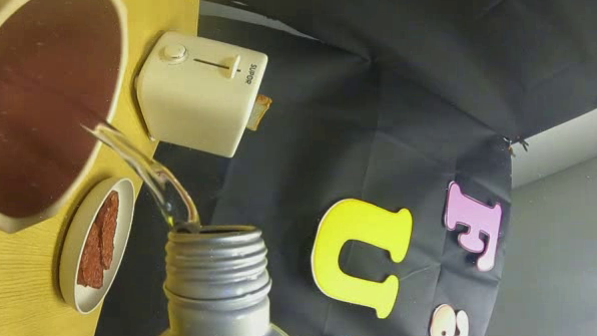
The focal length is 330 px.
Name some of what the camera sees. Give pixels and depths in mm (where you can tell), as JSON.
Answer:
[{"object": "clear stream", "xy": [141, 171]}, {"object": "small plate", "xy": [94, 245], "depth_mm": 344}, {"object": "white toaster", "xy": [200, 92], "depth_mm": 410}]

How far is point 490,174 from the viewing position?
1.25m

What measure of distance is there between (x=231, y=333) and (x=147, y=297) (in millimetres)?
662

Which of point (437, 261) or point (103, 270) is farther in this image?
point (437, 261)

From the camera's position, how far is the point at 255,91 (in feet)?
1.45

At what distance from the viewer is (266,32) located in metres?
1.00

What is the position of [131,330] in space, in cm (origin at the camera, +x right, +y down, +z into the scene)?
(-35.3, 39.8, 55.9)

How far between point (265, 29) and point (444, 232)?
95.1 cm

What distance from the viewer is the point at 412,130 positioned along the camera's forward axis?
1087mm

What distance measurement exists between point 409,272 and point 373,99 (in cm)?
62.6

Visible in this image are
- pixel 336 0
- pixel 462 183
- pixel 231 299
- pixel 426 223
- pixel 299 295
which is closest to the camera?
pixel 231 299

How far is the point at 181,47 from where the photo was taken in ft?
1.35

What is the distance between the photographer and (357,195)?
0.91 metres

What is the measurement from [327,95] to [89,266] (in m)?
0.84

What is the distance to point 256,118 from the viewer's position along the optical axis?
55.4 centimetres

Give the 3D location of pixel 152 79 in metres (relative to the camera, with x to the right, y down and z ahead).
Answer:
(-0.181, -0.141, 0.388)

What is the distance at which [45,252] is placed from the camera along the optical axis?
241mm

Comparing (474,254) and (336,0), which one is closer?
(336,0)
